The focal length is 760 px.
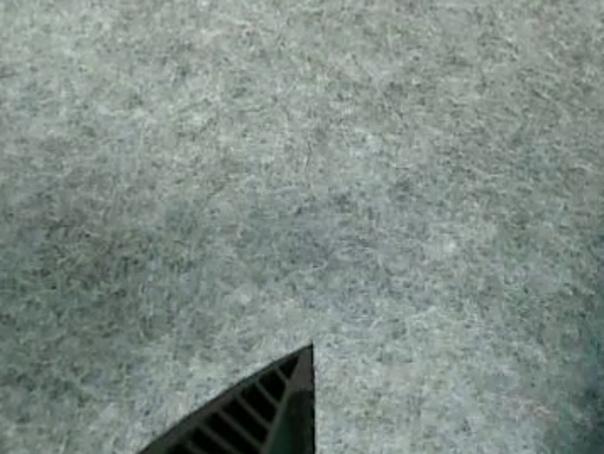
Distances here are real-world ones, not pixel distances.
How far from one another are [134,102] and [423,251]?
8.2cm

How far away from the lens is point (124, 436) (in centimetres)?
16.9

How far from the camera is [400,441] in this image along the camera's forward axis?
177 millimetres

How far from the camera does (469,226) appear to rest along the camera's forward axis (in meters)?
0.200

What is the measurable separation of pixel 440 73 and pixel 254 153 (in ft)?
0.194

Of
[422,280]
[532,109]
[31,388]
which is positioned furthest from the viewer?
[532,109]

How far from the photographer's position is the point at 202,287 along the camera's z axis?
0.601 ft

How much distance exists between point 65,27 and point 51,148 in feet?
0.111

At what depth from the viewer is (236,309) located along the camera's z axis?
182mm

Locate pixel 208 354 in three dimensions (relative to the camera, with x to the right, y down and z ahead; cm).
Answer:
(-2.2, 3.0, 17.8)

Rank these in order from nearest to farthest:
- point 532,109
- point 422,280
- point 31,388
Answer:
point 31,388 < point 422,280 < point 532,109

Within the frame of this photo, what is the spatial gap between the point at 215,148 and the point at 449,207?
63mm

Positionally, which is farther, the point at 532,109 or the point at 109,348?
the point at 532,109

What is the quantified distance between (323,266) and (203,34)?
0.071m

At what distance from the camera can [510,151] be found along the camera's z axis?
209mm

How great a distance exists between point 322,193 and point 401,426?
0.201 feet

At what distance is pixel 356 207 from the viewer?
196 millimetres

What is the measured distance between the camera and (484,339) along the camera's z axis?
18.9 centimetres

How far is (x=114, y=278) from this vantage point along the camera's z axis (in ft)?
0.594

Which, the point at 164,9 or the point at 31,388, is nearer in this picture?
the point at 31,388

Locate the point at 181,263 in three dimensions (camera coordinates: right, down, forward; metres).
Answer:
(-0.029, 0.009, 0.185)

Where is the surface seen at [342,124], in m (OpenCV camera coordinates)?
(0.011, -0.027, 0.204)

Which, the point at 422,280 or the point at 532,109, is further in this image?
the point at 532,109
